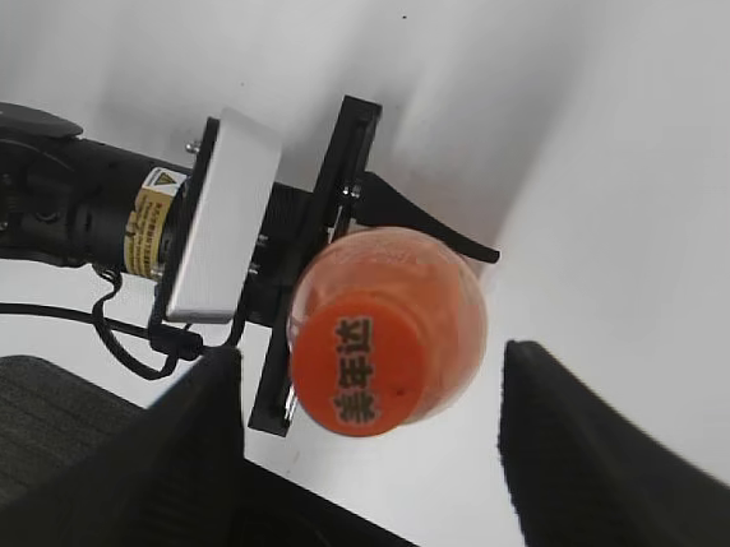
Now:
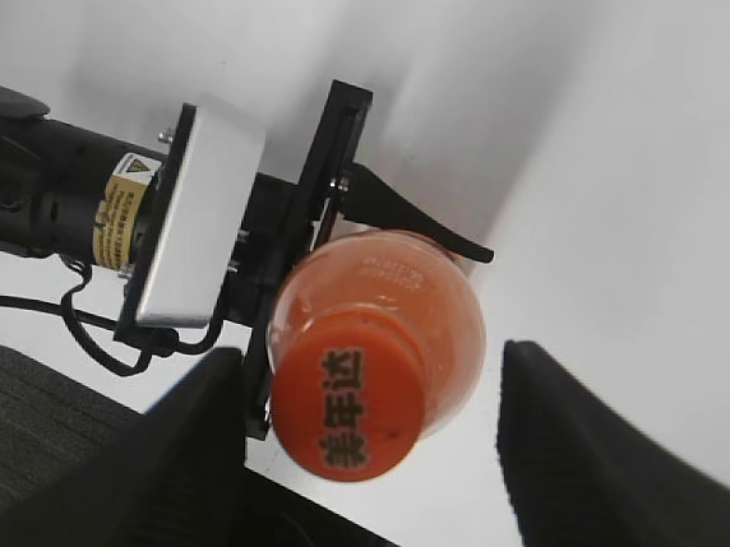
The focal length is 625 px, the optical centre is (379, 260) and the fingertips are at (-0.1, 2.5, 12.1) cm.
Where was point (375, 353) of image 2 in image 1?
[383, 322]
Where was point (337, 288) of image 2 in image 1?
[349, 272]
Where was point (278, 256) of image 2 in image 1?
[296, 259]
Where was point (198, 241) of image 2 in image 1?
[222, 242]
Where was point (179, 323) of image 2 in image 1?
[206, 317]
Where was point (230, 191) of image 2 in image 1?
[250, 198]
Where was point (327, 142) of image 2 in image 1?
[339, 153]
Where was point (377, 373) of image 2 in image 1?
[384, 338]
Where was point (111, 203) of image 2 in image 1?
[141, 213]
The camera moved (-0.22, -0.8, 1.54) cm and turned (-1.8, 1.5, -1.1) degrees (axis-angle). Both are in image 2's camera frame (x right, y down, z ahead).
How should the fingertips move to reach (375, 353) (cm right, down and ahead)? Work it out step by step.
Match in image 1: (383, 322)
Lens distortion: small
With the camera's turn undone = (383, 322) rotated by (1.8, -1.5, 1.1) degrees = (366, 302)
Parallax in y = 302 − 353 = -51 px
Pixels from centre = 302 − 260 = 42 px
Depth = (focal length × move down − pixels from centre × move ahead) ÷ parallax = (625 × (-0.8) − 42 × 1.54) ÷ (-51) = (-500 − 64.68) ÷ (-51) = -564.68 ÷ (-51) = 11.1 cm
Right of the camera = (x − centre x) × depth ÷ focal length = (375 − 379) × 11.1 ÷ 625 = -0.1 cm
Down from the camera = (y − centre y) × depth ÷ focal length = (353 − 260) × 11.1 ÷ 625 = 1.7 cm
From the fingertips = (right, down, depth) − fingertips = (-0.1, 1.7, 11.1) − (-0.1, 2.5, 12.1) = (0.0, -0.8, -1.0) cm
Between the fingers? maybe
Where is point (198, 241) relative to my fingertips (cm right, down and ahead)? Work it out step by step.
Match in image 1: (222, 242)
Lens distortion: small
With the camera's turn undone = (222, 242) rotated by (1.8, -1.5, 1.1) degrees = (205, 219)
Parallax in y = 219 − 241 = -22 px
Pixels from centre = 219 − 260 = -41 px
Depth = (focal length × move down − pixels from centre × move ahead) ÷ parallax = (625 × (-0.8) − (-41) × 1.54) ÷ (-22) = (-500 − (-63.14)) ÷ (-22) = -436.86 ÷ (-22) = 19.9 cm
Right of the camera = (x − centre x) × depth ÷ focal length = (198 − 379) × 19.9 ÷ 625 = -5.8 cm
Down from the camera = (y − centre y) × depth ÷ focal length = (241 − 260) × 19.9 ÷ 625 = -0.6 cm
From the fingertips = (right, down, depth) − fingertips = (-5.8, -0.6, 19.9) − (-0.1, 2.5, 12.1) = (-5.7, -3.1, 7.8) cm
Between the fingers? no
